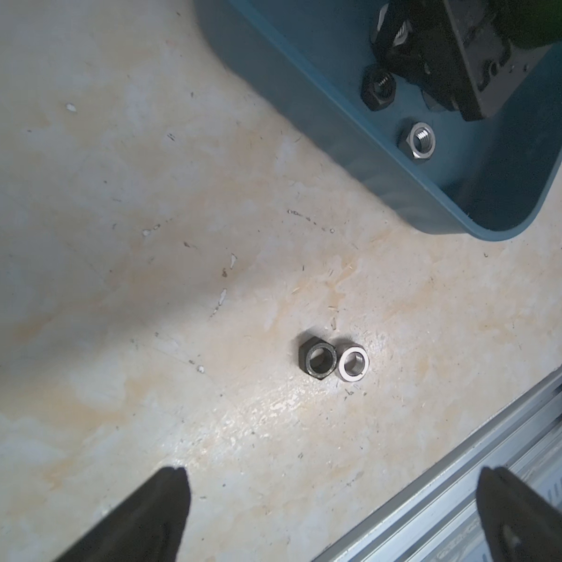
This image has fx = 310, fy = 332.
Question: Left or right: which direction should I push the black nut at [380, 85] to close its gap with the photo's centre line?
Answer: left

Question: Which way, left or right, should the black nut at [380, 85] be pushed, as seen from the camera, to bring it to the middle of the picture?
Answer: left

